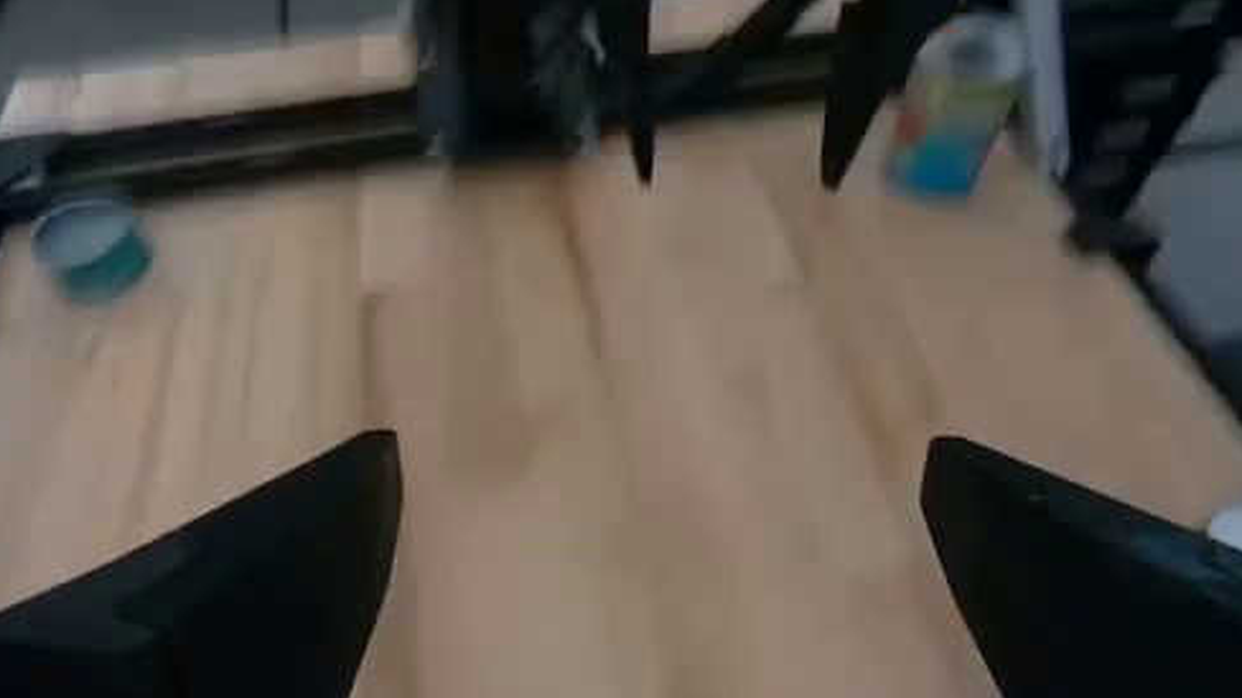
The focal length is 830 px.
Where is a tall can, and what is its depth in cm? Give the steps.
Location: (965, 77)
Edge pixels: (923, 193), (989, 17)
Size in pixels = √((989 − 923)² + (193 − 17)²) = 188 px
Real size ≈ 11.5 cm
Distance from the camera = focal length × real size / size in pixels = 830 × 11.5 / 188 = 50.8 cm
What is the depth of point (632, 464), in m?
0.442
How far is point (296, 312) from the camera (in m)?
0.514
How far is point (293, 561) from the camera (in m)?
0.074
